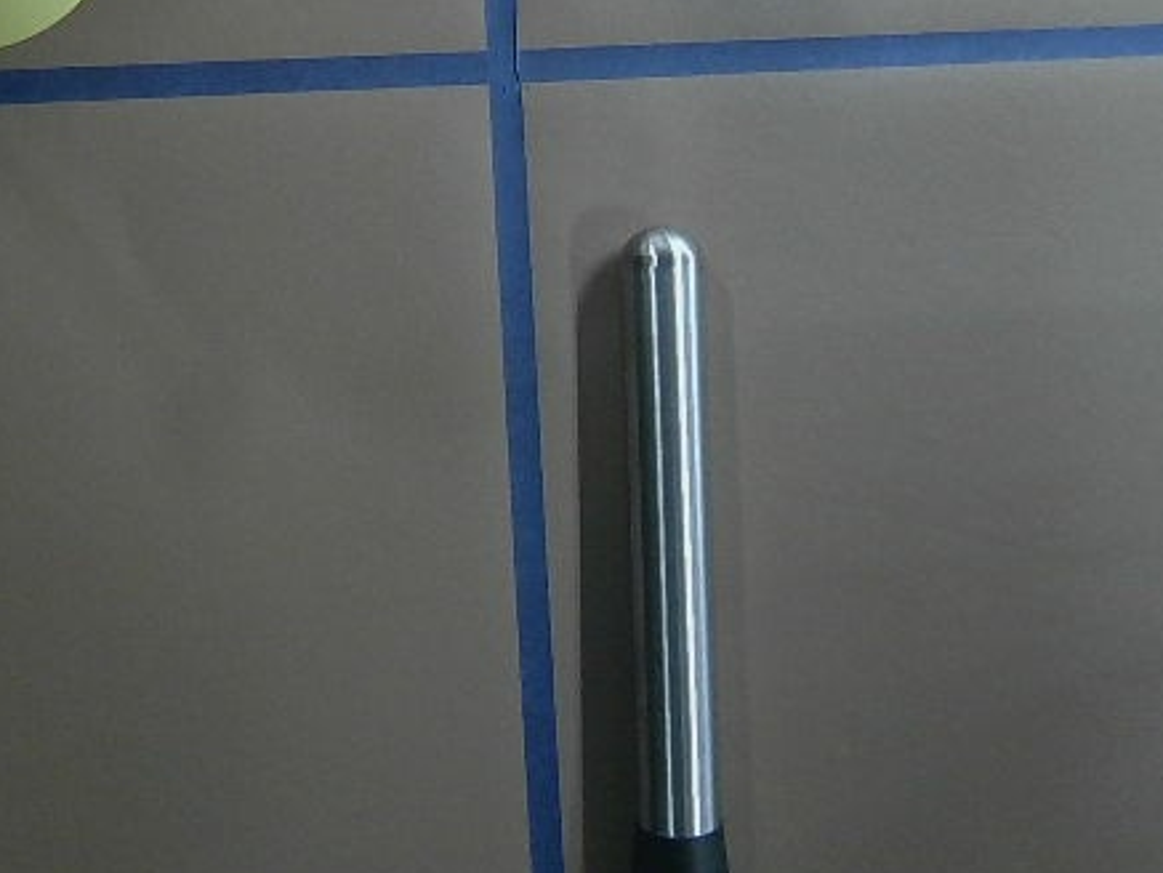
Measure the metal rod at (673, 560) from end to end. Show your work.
True span ≈ 17.4 cm
Edges: (665, 229), (680, 836)
Apparent span = √((680 - 665)² + (836 - 229)²) = 607 px
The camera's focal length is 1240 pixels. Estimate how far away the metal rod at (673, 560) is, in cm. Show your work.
Distance from the camera = focal length × true span / apparent span = 1240 × 17.4 / 607 = 35.5 cm
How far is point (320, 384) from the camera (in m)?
0.361
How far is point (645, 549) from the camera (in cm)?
35.9
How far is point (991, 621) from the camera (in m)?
0.379
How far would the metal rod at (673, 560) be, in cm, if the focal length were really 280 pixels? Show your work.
Distance from the camera = focal length × true span / apparent span = 280 × 17.4 / 607 = 8.0 cm
